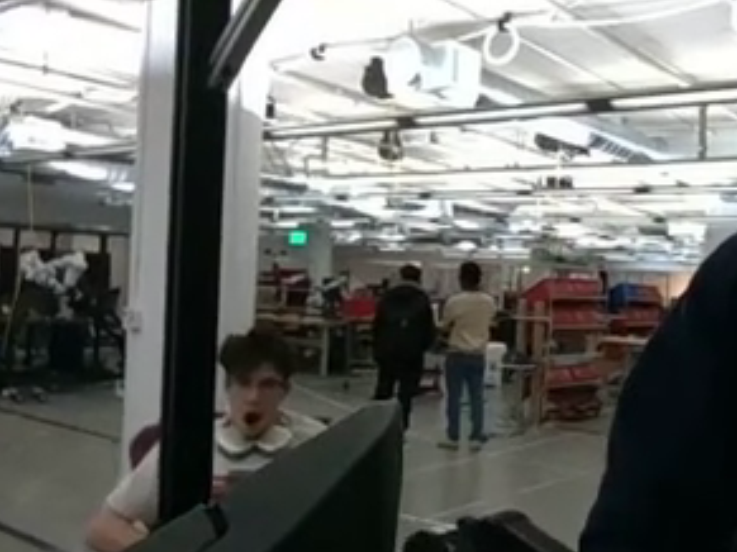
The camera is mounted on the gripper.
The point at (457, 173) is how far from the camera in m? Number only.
5.61

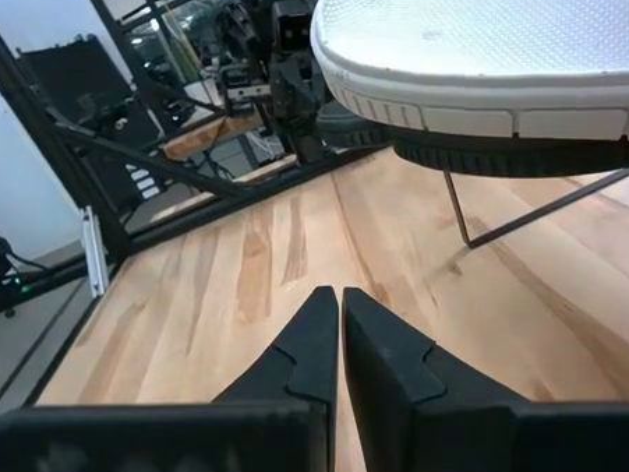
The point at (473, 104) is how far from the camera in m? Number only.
0.15

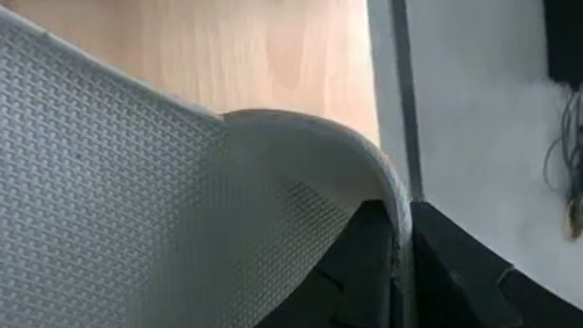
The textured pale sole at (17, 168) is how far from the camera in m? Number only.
0.11

